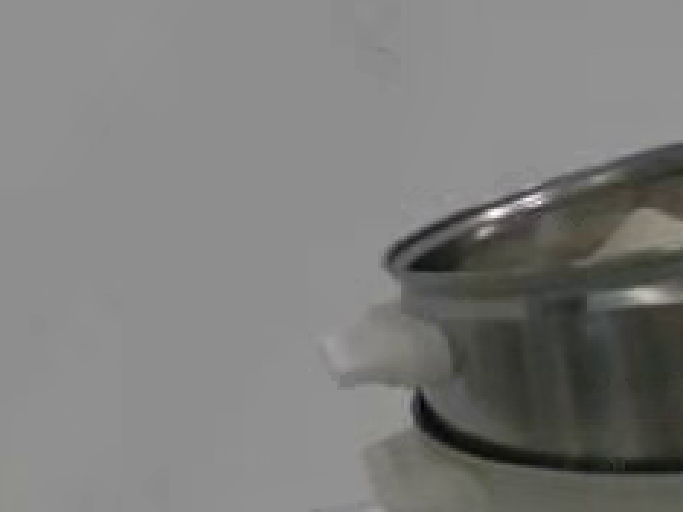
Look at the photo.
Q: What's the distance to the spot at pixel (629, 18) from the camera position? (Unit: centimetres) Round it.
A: 73cm
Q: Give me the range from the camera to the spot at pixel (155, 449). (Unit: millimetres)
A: 727mm
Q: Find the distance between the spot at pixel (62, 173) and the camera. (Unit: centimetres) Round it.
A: 70cm
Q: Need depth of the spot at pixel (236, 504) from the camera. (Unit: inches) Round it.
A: 29in
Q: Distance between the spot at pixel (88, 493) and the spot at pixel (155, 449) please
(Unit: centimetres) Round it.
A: 6cm
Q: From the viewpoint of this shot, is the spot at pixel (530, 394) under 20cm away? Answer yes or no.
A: no
